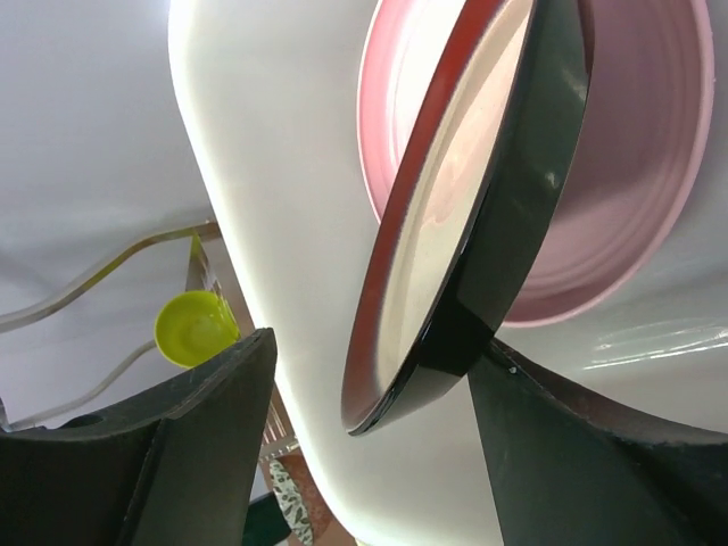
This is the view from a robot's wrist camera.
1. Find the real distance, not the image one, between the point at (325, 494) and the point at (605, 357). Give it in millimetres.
About 164 millimetres.
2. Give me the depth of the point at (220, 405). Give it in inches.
About 3.7 inches.
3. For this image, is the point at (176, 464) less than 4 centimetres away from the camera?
No.
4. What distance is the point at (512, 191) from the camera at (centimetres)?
About 8.8 centimetres.
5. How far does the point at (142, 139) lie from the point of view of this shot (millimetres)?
About 354 millimetres.
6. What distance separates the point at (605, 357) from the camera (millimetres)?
About 226 millimetres.
